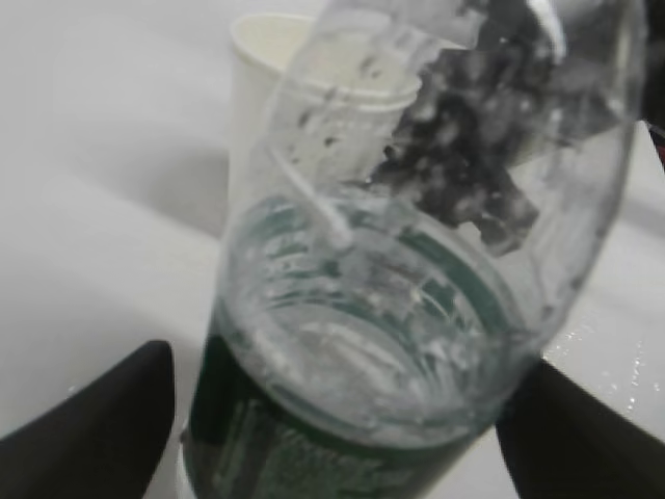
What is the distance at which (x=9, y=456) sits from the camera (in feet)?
0.236

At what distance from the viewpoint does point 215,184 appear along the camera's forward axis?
249 mm

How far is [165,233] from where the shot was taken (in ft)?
0.696

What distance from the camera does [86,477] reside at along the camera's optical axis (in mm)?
79

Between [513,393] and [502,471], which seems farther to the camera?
[502,471]

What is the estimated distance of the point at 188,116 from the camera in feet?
0.964

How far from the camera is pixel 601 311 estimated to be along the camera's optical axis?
0.257 meters

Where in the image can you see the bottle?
[416, 281]

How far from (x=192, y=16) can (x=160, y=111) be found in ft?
0.594

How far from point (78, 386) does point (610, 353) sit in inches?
8.49

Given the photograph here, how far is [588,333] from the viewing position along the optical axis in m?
0.241

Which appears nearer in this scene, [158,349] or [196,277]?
[158,349]

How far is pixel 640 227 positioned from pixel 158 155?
0.311m

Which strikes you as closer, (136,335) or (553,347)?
(136,335)

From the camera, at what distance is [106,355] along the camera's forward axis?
0.527ft

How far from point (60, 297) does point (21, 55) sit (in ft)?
0.646

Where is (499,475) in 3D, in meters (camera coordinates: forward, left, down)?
(0.167, -0.054, 0.079)

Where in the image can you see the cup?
(272, 62)

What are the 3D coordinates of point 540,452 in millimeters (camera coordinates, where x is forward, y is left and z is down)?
(99, -40, 42)
